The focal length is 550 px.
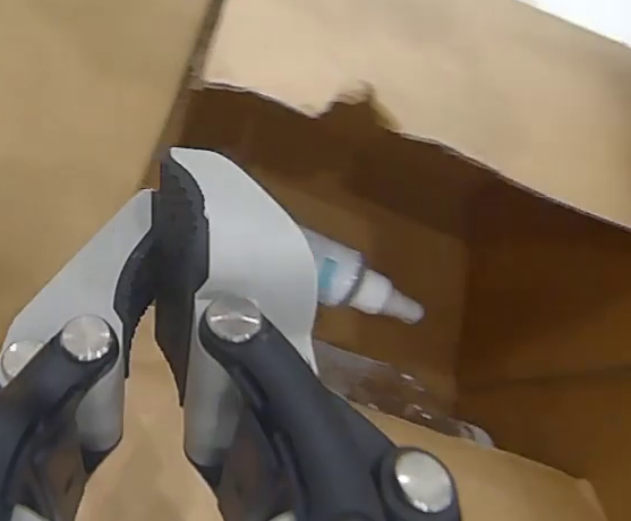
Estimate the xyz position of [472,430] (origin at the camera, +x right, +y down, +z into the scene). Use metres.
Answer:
(0.080, 0.093, 0.332)

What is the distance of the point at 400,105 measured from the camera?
22.1cm

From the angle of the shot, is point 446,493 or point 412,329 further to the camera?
point 412,329

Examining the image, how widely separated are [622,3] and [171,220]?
2.139ft

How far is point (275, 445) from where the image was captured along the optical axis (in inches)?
3.11

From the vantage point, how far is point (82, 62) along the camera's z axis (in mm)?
172

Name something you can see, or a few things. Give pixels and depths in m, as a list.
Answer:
- small white bottle (369, 290): 0.351 m

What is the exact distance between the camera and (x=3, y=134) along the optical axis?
0.492 feet

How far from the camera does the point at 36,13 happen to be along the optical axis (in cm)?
16.1

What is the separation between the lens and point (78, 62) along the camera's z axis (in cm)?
17.1

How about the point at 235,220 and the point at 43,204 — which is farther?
the point at 43,204

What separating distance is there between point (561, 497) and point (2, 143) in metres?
0.26

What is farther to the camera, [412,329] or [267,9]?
[412,329]

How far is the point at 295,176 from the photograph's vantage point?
1.298 feet

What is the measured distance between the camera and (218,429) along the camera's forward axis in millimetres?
92

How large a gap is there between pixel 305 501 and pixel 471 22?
0.25 meters

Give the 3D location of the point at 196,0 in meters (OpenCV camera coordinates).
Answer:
(-0.048, -0.106, 0.211)

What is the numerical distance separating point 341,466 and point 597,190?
0.21 m
